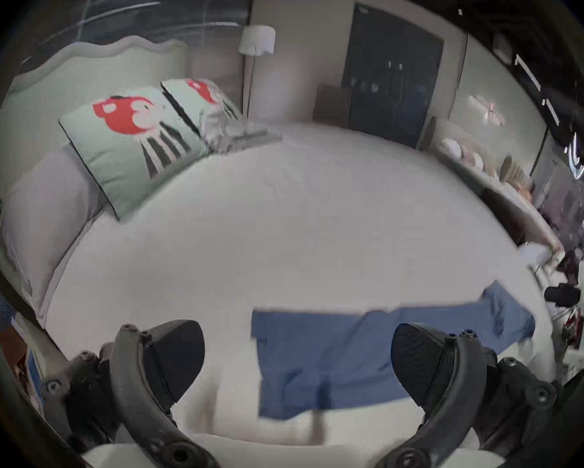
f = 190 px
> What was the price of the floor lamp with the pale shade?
The photo cannot show that.
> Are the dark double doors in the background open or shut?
The dark double doors appear to be shut.
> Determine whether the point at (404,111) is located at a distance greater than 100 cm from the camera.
yes
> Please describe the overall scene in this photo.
The photo shows a bed with a pale surface and a scalloped headboard, with patterned cushions featuring red shapes at the upper left. A piece of blue fabric lies on the bed in front of two dark gripper fingers. A lamp with a pale shade and a dark double door are visible in the background.
